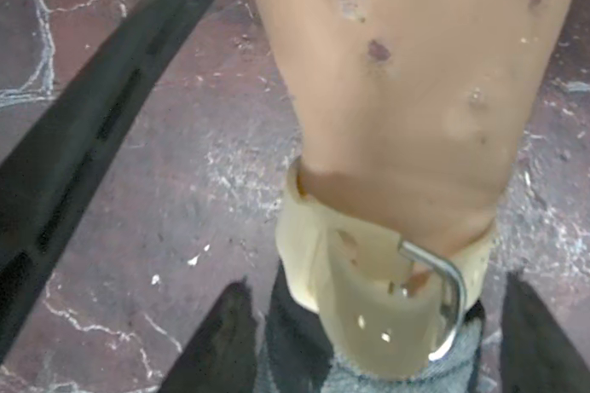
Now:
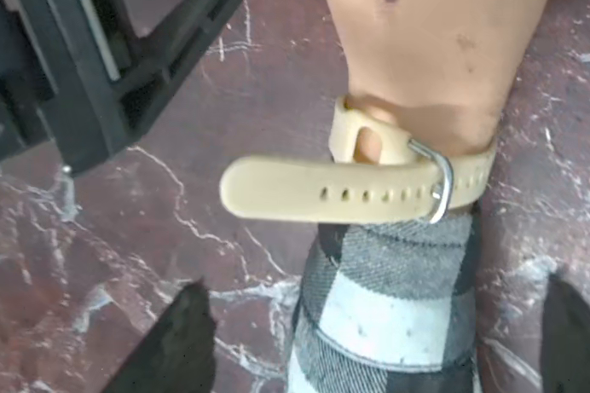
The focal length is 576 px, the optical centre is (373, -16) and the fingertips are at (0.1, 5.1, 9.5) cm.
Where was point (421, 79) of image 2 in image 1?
[418, 157]
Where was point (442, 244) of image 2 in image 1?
[451, 369]
